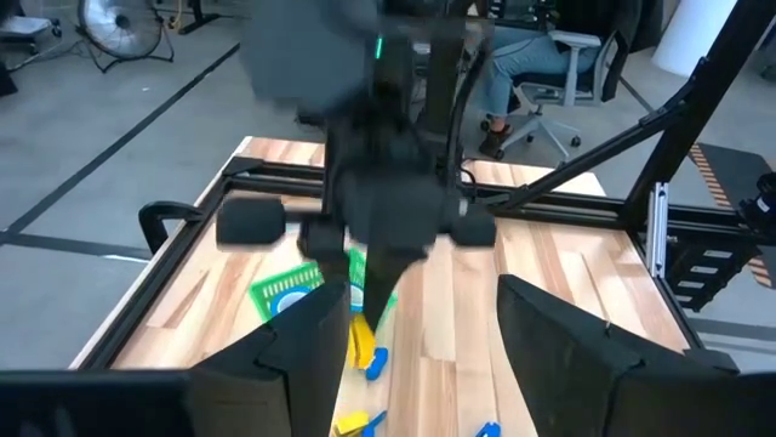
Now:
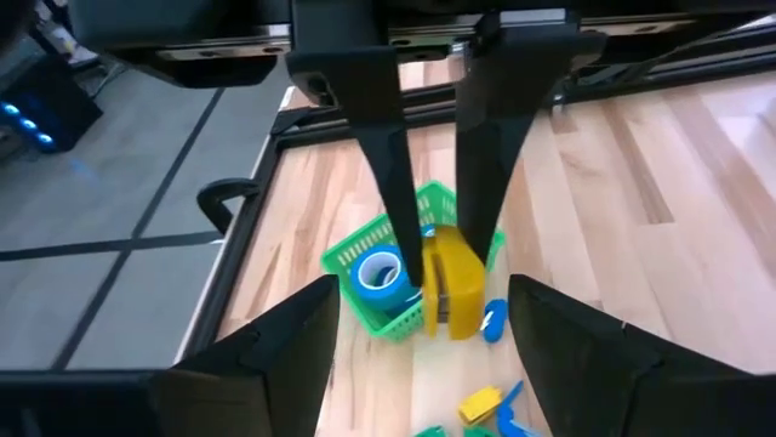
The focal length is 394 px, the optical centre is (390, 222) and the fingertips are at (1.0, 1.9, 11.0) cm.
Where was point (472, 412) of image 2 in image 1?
[344, 427]
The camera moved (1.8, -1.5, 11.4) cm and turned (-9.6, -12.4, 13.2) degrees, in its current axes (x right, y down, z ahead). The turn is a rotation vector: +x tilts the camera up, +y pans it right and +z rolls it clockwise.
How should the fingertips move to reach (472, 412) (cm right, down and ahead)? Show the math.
In image 1: (344, 427)
Lens distortion: small
Corrected for the turn = (344, 427) rotated by (9.6, 12.4, -13.2) degrees = (467, 346)
Shift in y = 346 - 412 = -66 px
Pixels from centre = 346 - 222 = 124 px
Depth = (focal length * move down - pixels from centre * move ahead) / shift = (394 * (-1.5) - 124 * 11.4) / (-66) = (-591 - 1413.6) / (-66) = -2004.6 / (-66) = 30.4 cm
Right of the camera = (x - centre x) * depth / focal length = (472 - 390) * 30.4 / 394 = 6.3 cm
Down from the camera = (y - centre y) * depth / focal length = (412 - 222) * 30.4 / 394 = 14.7 cm
Offset = (right, down, depth) - fingertips = (6.3, 14.7, 30.4) - (1.0, 1.9, 11.0) = (5.3, 12.8, 19.4) cm
Between the fingers? no
